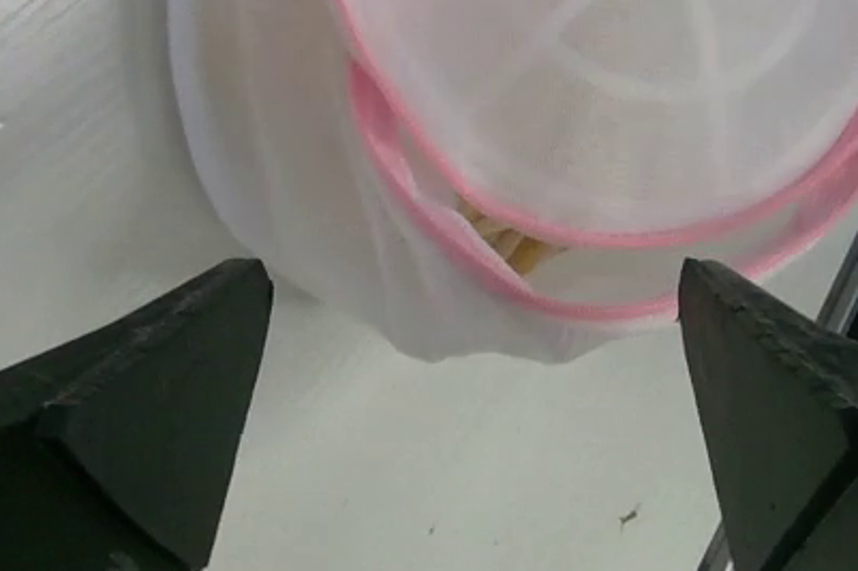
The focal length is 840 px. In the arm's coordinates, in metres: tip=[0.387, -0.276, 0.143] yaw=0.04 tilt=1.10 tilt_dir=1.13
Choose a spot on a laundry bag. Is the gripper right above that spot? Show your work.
Laundry bag: at (572, 41)
Spot straight below the gripper: (192, 245)
Gap right in the picture ≈ 0.037 m
Gap up in the picture ≈ 0.047 m
Picture right, in the arm's axes = (cos(yaw), sin(yaw)) = (cos(0.04), sin(0.04)) = (0.999, 0.040)
Picture up, in the arm's axes = (-sin(yaw), cos(yaw)) = (-0.040, 0.999)
Move = gap right * picture right + gap up * picture up = 0.037 * (0.999, 0.040) + 0.047 * (-0.040, 0.999) = (0.035, 0.048) m
New position = tip + move = (0.387, -0.276) + (0.035, 0.048) = (0.422, -0.228) m
Distance to move = sqrt(0.035^2 + 0.048^2) = 0.059 m
Lined up (within 0.02 m)? 0.059 >= 0.02, so no
